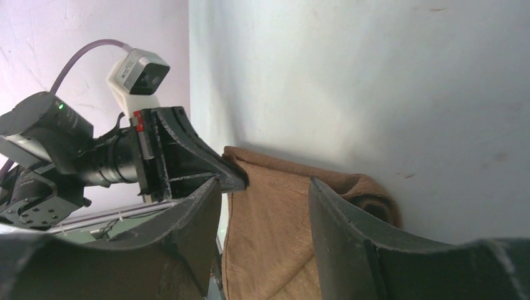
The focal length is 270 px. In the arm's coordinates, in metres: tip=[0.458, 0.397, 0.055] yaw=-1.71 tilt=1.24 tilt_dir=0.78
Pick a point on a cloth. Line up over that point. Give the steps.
Cloth: pixel (269, 265)
Going straight down, the gripper lands at: (323, 170)
Gap right in the picture ≈ -0.057 m
Gap up in the picture ≈ -0.109 m
Picture right, in the arm's axes = (cos(yaw), sin(yaw)) = (cos(-1.71), sin(-1.71)) = (-0.139, -0.990)
Picture up, in the arm's axes = (-sin(yaw), cos(yaw)) = (0.990, -0.139)
Move = gap right × picture right + gap up × picture up = -0.057 × (-0.139, -0.990) + (-0.109) × (0.990, -0.139) = (-0.100, 0.072) m
Goal = tip + move = (0.458, 0.397) + (-0.100, 0.072) = (0.358, 0.469) m
Length of the move = √((-0.100)² + 0.072²) = 0.123 m
Lined up before moving (within 0.02 m)? 0.123 ≥ 0.02, so no
